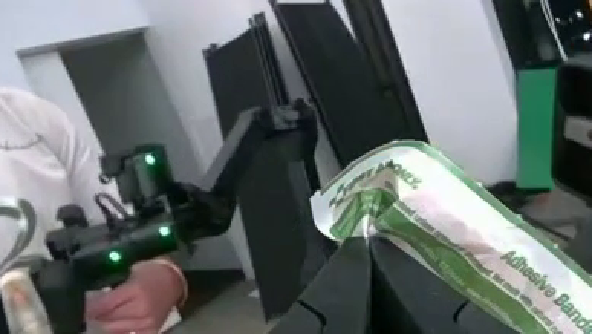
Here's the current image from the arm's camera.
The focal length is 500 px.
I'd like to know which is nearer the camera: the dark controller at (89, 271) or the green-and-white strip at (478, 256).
the green-and-white strip
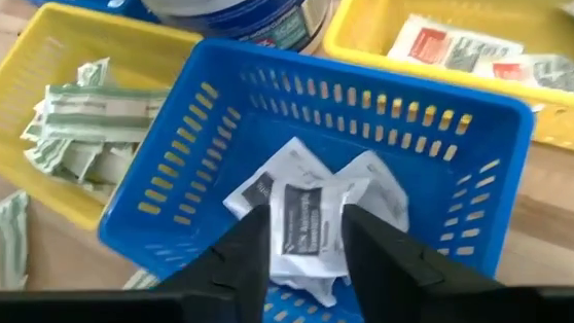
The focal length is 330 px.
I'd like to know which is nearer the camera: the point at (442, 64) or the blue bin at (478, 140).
the blue bin at (478, 140)
